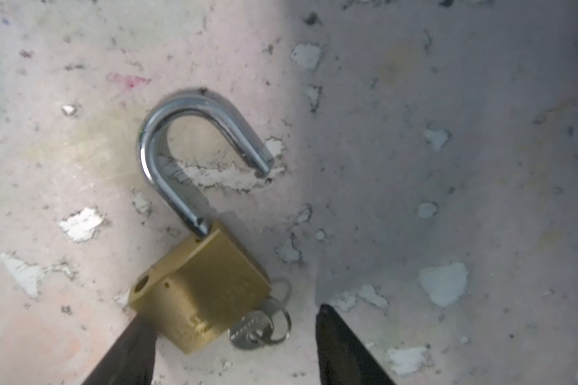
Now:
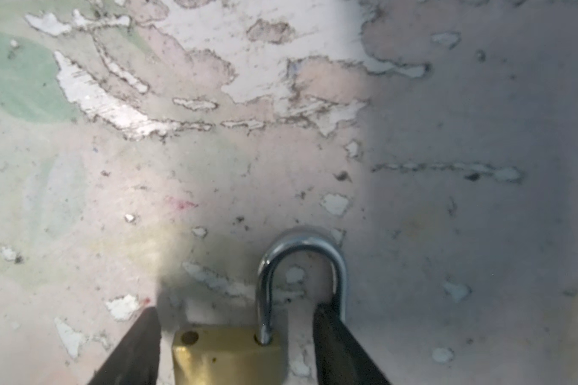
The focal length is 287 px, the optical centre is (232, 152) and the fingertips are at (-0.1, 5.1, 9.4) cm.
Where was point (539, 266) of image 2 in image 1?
[511, 97]
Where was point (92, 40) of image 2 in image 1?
out of view
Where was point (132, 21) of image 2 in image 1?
out of view
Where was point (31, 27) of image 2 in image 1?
out of view
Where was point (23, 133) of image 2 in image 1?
out of view
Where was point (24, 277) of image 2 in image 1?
out of view
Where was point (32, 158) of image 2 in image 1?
out of view
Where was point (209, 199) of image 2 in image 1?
[163, 69]
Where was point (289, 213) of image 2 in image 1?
[258, 74]
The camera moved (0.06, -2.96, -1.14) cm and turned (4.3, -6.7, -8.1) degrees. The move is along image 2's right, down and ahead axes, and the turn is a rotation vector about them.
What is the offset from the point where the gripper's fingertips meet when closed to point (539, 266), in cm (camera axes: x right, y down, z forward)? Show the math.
Same point in image 1: (511, 97)
Lens distortion: small, but non-square pixels can throw off triangulation
Depth ≈ 8.8 cm
Right of the camera ≈ 9.5 cm
Down from the camera ≈ 3.2 cm
Offset = (right, down, depth) − fingertips = (9.5, 3.2, 8.8) − (-0.1, 5.1, 9.4) = (9.6, -1.9, -0.6) cm
Would the fingertips close on that exact spot? no
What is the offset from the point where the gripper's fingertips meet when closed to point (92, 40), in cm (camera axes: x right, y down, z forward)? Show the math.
Same point in image 1: out of view, so can't triangulate
Depth ≈ 8.1 cm
Right of the camera ≈ -3.9 cm
Down from the camera ≈ -2.9 cm
Offset = (right, down, depth) − fingertips = (-3.9, -2.9, 8.1) − (-0.1, 5.1, 9.4) = (-3.8, -8.0, -1.3) cm
Would the fingertips close on that exact spot? no
